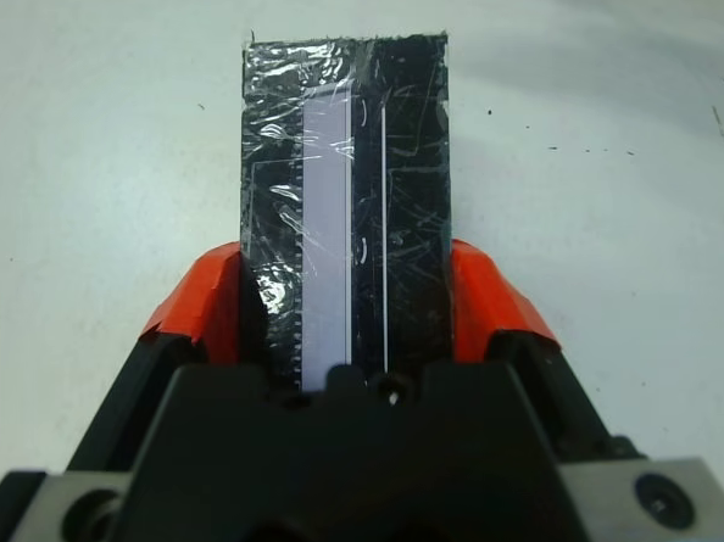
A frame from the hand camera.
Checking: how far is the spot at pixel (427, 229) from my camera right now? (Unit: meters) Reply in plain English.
The z-distance from the camera to the spot at pixel (427, 229) is 0.108 m.
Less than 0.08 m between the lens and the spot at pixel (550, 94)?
no
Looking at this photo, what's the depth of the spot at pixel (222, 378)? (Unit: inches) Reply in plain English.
The camera sees the spot at pixel (222, 378) at a depth of 2.2 in.
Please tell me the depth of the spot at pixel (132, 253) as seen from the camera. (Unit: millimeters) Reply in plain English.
The z-distance from the camera to the spot at pixel (132, 253) is 130 mm.
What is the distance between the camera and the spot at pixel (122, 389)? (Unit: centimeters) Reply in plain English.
The distance between the lens and the spot at pixel (122, 389) is 6.6 cm.
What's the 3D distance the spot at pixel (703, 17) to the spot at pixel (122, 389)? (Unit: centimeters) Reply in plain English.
The distance from the spot at pixel (703, 17) to the spot at pixel (122, 389) is 33.9 cm.
